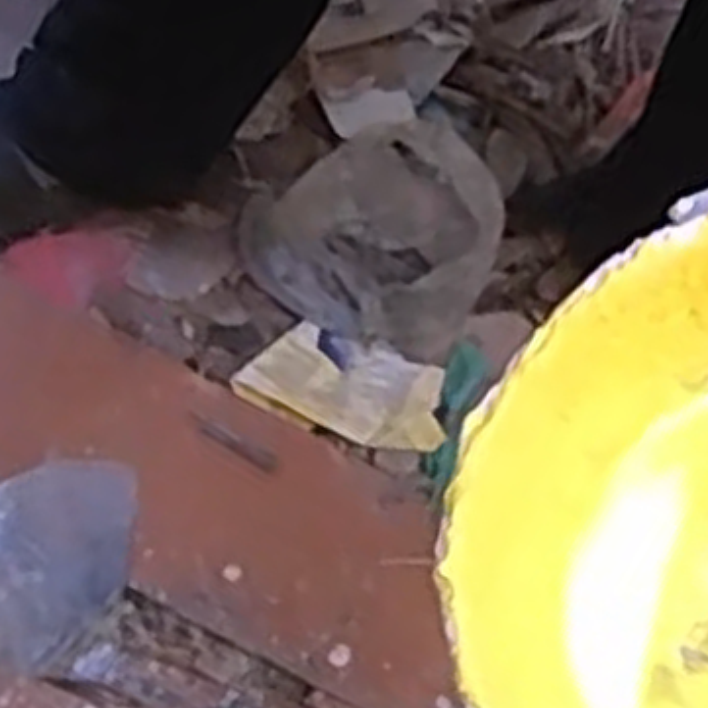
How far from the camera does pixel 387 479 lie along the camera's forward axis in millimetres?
968

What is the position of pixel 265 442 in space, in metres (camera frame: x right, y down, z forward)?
(-0.061, 0.061, 0.972)

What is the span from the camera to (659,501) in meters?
0.406

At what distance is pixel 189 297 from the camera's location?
98.3 cm

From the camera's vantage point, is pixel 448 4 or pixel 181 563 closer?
pixel 181 563

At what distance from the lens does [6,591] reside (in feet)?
3.050

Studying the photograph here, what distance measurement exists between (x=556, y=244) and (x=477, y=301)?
0.290ft

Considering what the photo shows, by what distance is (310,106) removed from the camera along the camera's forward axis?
1.049 m

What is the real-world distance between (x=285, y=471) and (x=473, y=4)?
39.6 cm

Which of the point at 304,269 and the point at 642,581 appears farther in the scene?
the point at 304,269

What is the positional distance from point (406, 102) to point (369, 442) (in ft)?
0.845

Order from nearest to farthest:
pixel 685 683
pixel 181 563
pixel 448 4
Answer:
pixel 685 683
pixel 181 563
pixel 448 4

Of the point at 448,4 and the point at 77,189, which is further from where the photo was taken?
the point at 448,4

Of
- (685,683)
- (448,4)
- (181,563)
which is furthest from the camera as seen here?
(448,4)

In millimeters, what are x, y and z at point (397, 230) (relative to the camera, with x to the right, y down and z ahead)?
(30, -86, 998)

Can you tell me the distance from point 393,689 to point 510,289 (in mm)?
299

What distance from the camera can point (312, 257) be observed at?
0.982 meters

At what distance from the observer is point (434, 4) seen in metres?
1.092

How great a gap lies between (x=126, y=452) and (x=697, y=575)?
2.050 ft

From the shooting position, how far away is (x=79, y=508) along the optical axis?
0.953 meters

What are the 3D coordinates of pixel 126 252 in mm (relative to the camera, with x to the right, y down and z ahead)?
(-161, -72, 1005)

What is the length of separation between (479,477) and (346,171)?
607 millimetres

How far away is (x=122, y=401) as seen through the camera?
97.7 centimetres
